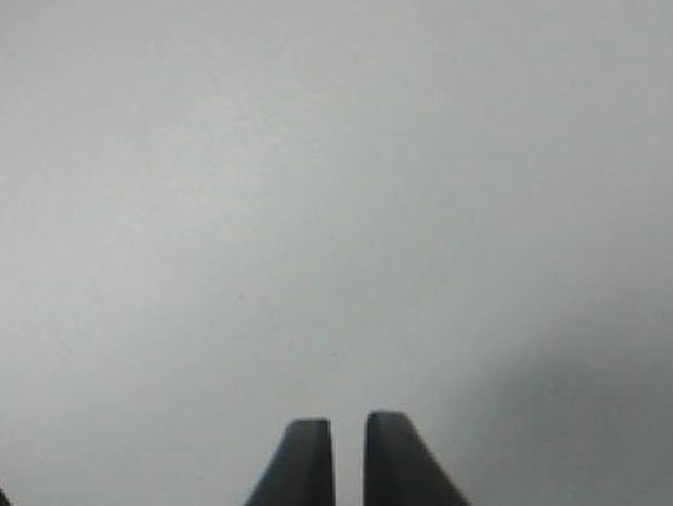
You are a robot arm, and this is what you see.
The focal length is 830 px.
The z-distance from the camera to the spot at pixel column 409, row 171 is 22cm.
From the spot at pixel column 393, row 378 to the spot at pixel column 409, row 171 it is 5cm.
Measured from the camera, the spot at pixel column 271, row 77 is 23cm away.
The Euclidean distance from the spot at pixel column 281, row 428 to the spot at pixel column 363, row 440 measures 12cm.
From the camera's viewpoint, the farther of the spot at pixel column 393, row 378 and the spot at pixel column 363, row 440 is the spot at pixel column 393, row 378.
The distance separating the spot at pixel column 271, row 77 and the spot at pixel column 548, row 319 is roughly 10cm.
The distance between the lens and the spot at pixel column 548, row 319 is 21cm.
